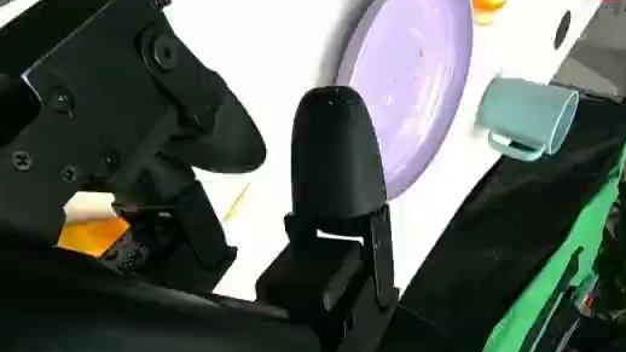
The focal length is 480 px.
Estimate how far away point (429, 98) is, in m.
0.448
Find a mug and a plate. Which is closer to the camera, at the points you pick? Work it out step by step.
Mug: pixel (528, 117), depth ≈ 54.4 cm
Plate: pixel (413, 65), depth ≈ 41.0 cm
Comparison: 41.0 < 54.4
Closer: plate
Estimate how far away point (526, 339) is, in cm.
98.3
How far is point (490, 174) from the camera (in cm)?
104.2
